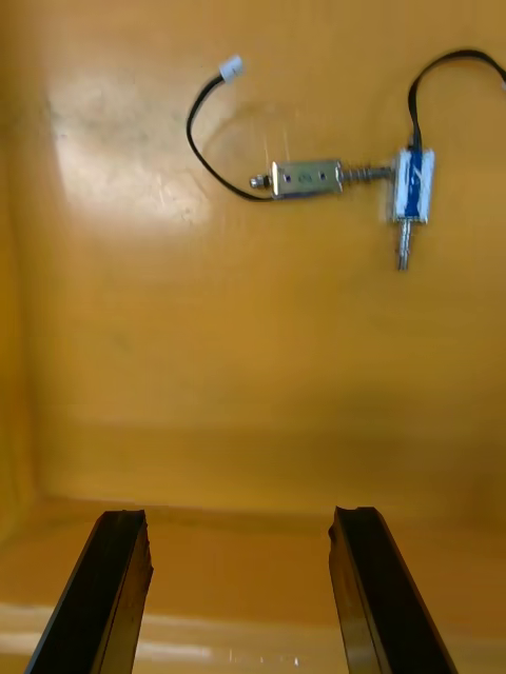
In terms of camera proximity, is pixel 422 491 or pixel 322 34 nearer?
pixel 322 34

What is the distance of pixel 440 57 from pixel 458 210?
0.07 m

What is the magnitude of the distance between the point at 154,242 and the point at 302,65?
103mm

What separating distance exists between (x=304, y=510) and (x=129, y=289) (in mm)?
159

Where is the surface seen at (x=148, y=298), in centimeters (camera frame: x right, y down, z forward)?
(-4.8, -1.4, 21.0)

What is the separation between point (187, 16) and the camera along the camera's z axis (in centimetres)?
17.7

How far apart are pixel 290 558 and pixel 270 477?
42 mm

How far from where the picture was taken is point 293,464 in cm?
23.3

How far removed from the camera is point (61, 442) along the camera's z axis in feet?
0.77

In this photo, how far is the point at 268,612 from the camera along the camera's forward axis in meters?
0.19

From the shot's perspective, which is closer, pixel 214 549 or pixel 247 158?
pixel 247 158

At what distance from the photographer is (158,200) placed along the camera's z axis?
0.649 feet

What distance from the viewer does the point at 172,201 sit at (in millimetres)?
197

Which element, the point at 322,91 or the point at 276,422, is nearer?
the point at 322,91

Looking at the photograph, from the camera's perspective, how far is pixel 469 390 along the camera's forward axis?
0.22 metres

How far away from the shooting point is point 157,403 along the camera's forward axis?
226 millimetres

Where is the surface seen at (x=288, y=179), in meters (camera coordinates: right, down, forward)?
(0.020, -0.064, 0.180)

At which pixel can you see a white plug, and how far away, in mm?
(232, 70), 180 mm
